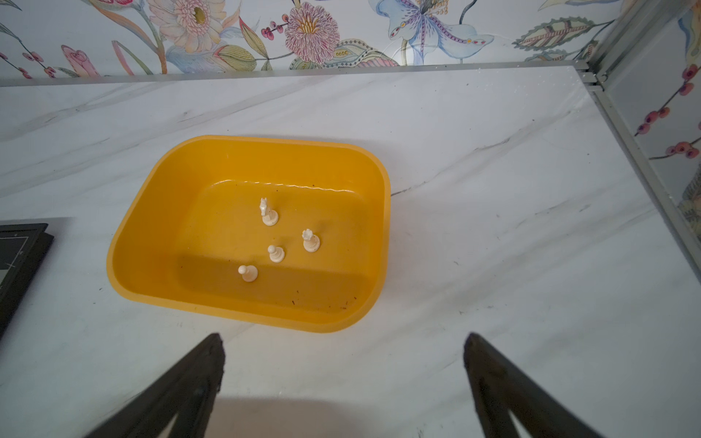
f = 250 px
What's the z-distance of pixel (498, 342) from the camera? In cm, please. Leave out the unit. 21.8
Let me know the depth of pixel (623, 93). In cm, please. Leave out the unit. 36.4
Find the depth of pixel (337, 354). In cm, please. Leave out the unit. 22.3
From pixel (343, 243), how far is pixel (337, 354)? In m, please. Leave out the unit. 0.099
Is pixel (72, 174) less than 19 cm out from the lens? No.
